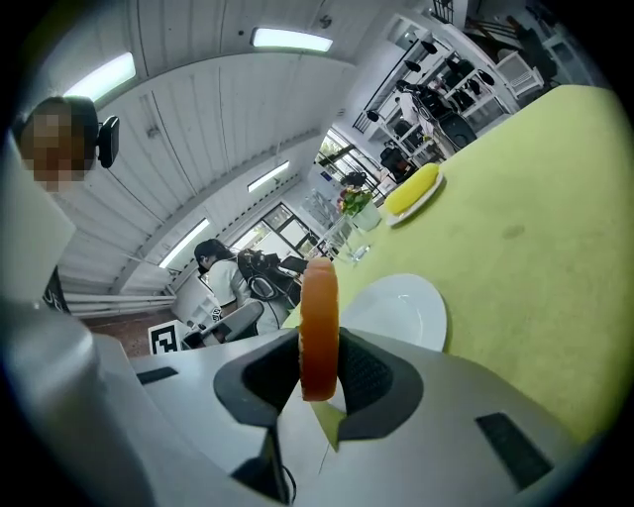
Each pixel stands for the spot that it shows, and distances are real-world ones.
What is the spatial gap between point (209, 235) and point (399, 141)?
4673 mm

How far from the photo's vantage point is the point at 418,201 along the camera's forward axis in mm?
288

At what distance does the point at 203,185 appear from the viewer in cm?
203.1

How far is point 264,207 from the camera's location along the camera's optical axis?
14.178ft

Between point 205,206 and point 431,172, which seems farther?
point 205,206

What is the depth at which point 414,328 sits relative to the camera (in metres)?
0.108

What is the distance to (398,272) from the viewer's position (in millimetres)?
196

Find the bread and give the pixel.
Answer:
[320, 326]

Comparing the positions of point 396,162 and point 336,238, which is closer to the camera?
point 336,238

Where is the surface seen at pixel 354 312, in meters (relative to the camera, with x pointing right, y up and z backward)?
(0.047, -0.080, -0.198)

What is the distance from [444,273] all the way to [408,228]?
6.16 inches

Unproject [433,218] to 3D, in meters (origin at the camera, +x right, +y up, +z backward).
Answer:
(0.187, 0.060, -0.209)

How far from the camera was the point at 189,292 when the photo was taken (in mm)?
3108

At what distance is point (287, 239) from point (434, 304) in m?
4.671

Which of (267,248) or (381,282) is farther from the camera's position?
(267,248)

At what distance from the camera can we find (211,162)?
71.80 inches

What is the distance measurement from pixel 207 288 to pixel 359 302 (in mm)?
4403

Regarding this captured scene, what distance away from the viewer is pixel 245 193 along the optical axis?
3335 mm

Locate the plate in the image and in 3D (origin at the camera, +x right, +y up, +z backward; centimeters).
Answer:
(406, 311), at (8.4, -5.5, -12.8)
